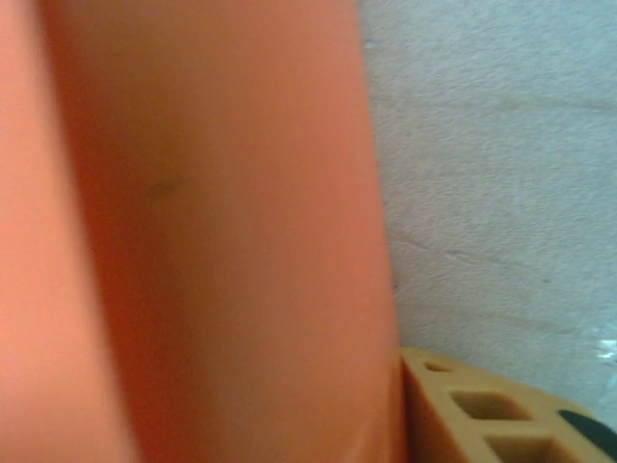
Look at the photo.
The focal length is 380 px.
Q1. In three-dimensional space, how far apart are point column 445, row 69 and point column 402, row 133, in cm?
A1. 1.5 cm

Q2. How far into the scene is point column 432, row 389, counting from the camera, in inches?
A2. 2.8 in

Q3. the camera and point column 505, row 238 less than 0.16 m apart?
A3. yep

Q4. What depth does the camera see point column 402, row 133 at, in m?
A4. 0.080 m

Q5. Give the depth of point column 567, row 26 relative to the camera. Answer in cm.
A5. 6.6 cm

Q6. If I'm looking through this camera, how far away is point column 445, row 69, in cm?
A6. 7.5 cm

